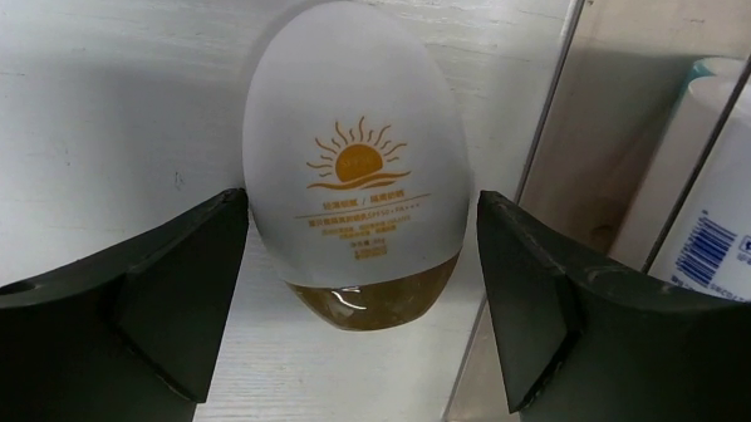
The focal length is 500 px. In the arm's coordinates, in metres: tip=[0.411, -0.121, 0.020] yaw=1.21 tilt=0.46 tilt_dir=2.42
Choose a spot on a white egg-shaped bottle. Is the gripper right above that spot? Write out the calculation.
White egg-shaped bottle: pixel (357, 171)
Spot straight below the gripper: (359, 200)
Offset right in the image ~ -0.002 m
Offset up in the image ~ 0.016 m
Image right, in the arm's axes = (cos(yaw), sin(yaw)) = (cos(1.21), sin(1.21)) = (0.353, 0.936)
Image up, in the arm's axes = (-sin(yaw), cos(yaw)) = (-0.936, 0.353)
Move = offset right * image right + offset up * image up = -0.002 * (0.353, 0.936) + 0.016 * (-0.936, 0.353) = (-0.016, 0.004) m
New position = tip + move = (0.411, -0.121) + (-0.016, 0.004) = (0.395, -0.117) m
Distance to move = sqrt((-0.016)**2 + 0.004**2) = 0.016 m
Lined up (within 0.02 m)? 0.016 < 0.02, so yes
